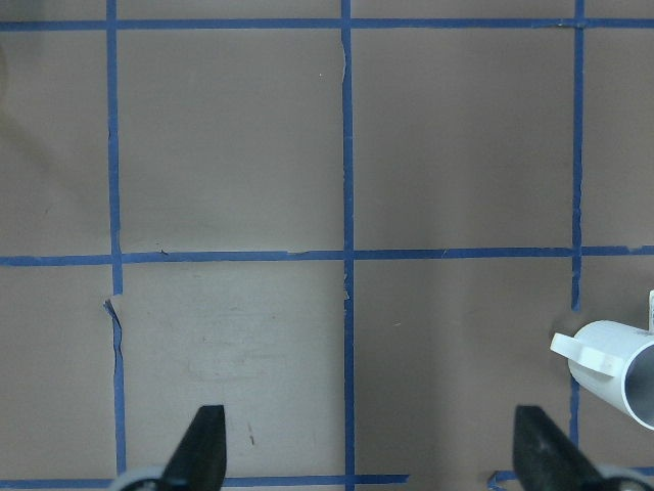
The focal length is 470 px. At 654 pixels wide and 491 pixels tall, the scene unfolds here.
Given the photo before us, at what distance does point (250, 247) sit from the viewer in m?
0.49

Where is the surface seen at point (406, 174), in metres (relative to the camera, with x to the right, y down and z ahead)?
(0.077, -0.073, 0.489)

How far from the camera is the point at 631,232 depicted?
497mm

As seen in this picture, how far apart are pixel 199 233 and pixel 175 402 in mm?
178

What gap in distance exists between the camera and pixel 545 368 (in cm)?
50.0

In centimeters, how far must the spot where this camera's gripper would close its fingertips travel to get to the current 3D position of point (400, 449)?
37.8

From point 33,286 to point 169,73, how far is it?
0.26 meters

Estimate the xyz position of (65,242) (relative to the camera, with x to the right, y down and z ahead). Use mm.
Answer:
(-272, -2, 484)

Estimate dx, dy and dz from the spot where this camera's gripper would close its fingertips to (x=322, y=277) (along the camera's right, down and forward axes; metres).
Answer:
(-0.021, -0.024, 0.331)

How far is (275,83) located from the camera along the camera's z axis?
0.48 meters

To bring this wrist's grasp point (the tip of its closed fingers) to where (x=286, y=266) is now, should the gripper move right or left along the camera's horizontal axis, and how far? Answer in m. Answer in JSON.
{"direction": "left", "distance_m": 0.058}

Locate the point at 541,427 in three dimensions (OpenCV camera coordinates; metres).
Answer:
(0.058, 0.050, 0.130)

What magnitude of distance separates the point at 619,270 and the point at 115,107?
55.0 centimetres

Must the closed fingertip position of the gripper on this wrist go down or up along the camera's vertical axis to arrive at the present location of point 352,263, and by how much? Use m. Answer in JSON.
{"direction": "up", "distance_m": 0.039}

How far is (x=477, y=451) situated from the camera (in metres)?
0.50

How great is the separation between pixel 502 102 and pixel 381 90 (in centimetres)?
12.6

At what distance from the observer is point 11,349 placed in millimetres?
487

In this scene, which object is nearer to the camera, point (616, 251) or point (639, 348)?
point (639, 348)

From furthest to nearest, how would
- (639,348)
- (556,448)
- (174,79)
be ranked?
(174,79) → (639,348) → (556,448)

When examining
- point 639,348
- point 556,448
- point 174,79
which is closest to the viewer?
point 556,448

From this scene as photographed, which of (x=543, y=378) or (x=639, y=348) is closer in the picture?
(x=639, y=348)

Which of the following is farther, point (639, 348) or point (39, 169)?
point (39, 169)

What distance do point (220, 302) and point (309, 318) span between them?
0.307 ft

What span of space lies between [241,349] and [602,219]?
1.317ft

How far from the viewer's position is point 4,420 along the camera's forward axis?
48.9 cm

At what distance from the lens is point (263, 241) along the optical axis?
48.9 centimetres

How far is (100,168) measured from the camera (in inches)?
18.99
